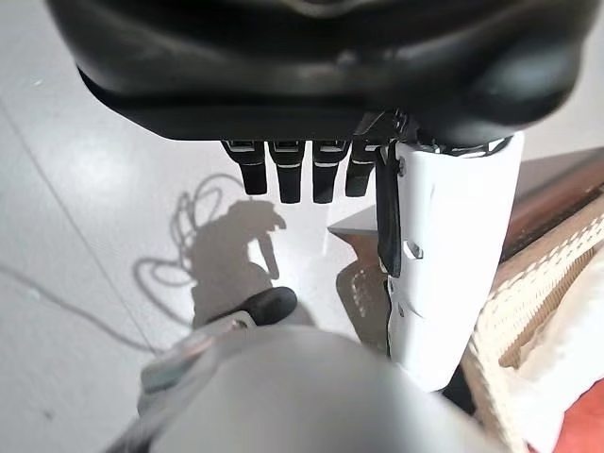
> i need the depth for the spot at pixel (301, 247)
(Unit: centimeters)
57.4 centimeters
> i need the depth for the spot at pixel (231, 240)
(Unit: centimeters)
54.9 centimeters
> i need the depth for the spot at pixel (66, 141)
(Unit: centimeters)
50.7 centimeters
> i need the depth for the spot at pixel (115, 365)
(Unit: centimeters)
49.1 centimeters
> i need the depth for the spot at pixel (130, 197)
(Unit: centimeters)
52.0 centimeters
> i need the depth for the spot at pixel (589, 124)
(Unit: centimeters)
70.4 centimeters
